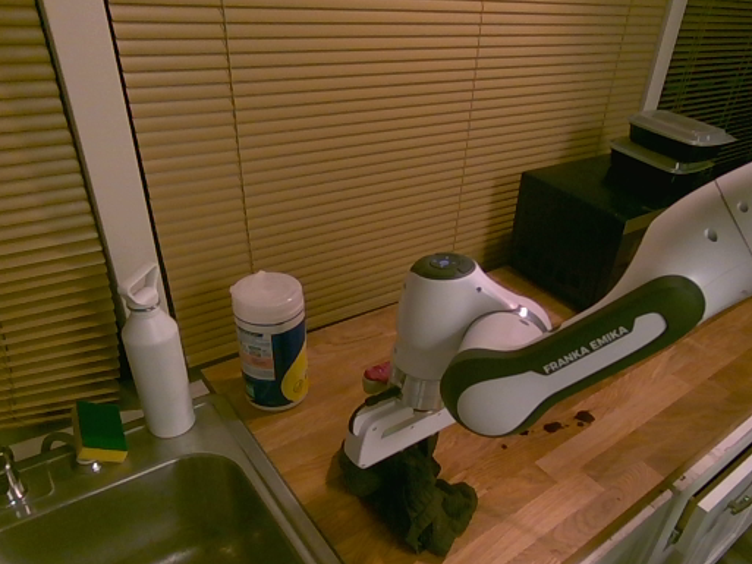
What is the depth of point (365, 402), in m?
0.666
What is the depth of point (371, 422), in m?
0.669
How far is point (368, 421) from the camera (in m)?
0.671
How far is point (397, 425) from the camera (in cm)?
70.7
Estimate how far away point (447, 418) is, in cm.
76.9
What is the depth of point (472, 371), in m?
0.552
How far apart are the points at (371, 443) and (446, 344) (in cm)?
15.2
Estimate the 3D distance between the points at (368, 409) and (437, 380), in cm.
8.6
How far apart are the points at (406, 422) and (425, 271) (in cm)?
20.3
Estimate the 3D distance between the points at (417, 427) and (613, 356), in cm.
29.6
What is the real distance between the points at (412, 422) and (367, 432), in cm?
7.2
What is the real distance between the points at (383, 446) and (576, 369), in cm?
28.0
